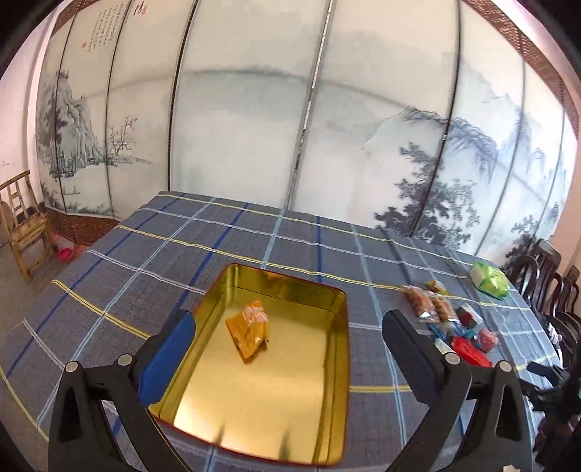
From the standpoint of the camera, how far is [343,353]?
0.231 m

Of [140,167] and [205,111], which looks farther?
[140,167]

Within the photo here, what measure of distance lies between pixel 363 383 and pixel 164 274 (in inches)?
13.51

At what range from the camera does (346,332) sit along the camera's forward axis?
0.806 ft

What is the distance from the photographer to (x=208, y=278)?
13.77 inches

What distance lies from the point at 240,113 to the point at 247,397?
0.765 m

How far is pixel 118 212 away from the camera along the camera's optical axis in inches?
37.62

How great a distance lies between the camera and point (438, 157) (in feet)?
2.082

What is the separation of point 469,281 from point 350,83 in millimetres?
713

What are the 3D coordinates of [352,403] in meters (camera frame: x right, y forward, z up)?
(0.075, 0.209, -0.185)

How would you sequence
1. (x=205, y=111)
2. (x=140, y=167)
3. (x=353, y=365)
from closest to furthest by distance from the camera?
(x=353, y=365)
(x=205, y=111)
(x=140, y=167)

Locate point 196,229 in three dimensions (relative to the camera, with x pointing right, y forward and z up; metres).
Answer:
(-0.207, 0.472, 0.039)

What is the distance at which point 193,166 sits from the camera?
29.63 inches

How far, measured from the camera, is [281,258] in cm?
43.8

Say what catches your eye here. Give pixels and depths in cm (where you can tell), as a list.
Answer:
- painted screen (254, 109): 63.6 cm
- wooden chair (22, 225)

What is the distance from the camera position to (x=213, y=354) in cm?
23.7

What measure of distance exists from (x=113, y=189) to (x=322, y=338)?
1221mm

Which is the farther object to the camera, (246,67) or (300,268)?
(246,67)
